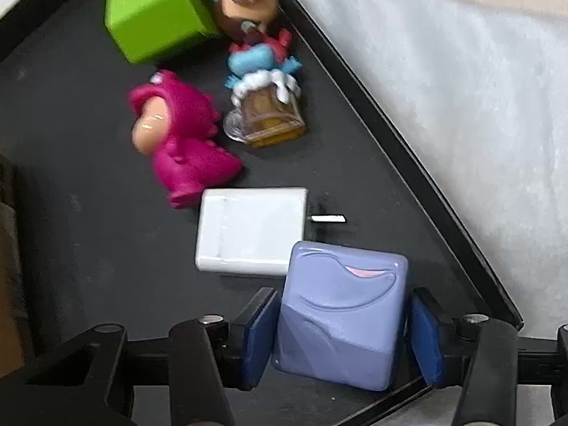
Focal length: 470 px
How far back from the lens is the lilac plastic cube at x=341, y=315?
The camera is 123 mm from the lilac plastic cube at x=341, y=315.
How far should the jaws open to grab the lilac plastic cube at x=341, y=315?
Somewhere near 34 mm.
